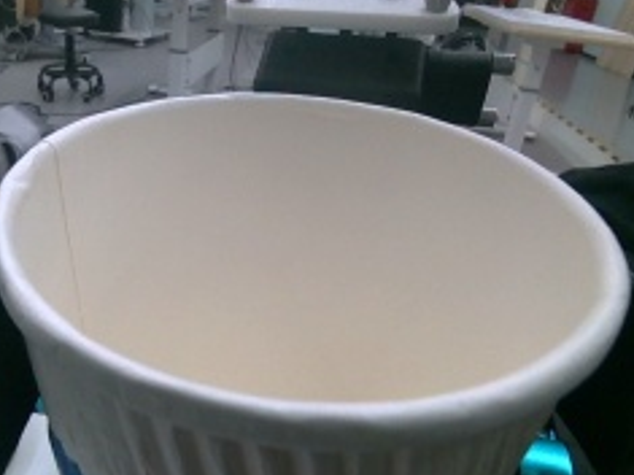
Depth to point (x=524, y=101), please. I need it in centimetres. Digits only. 272.9
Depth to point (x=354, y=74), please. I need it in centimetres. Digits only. 14.3
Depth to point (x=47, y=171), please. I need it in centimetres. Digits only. 7.8
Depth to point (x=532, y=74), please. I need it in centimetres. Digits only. 268.0
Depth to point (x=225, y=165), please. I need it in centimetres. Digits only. 9.8
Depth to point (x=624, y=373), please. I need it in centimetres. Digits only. 8.5
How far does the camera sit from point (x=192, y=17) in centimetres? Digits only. 280.4
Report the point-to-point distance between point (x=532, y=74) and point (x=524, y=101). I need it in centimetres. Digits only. 11.9
